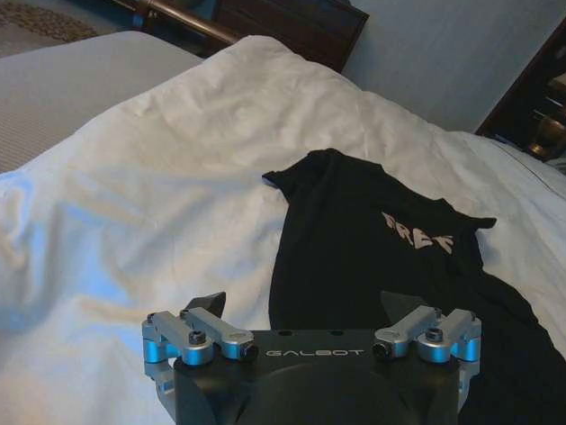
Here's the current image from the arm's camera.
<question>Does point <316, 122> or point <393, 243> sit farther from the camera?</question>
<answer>Point <316, 122></answer>
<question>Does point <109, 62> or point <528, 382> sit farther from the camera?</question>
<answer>Point <109, 62></answer>
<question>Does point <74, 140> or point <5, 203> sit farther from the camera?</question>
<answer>Point <74, 140></answer>
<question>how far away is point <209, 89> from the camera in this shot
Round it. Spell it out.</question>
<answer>Twenty-nine inches</answer>
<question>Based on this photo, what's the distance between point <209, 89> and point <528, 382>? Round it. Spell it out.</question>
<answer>Twenty-nine inches</answer>
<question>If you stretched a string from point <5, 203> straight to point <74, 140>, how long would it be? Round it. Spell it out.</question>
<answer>Five inches</answer>
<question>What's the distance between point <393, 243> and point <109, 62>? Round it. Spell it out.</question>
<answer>Forty-two inches</answer>
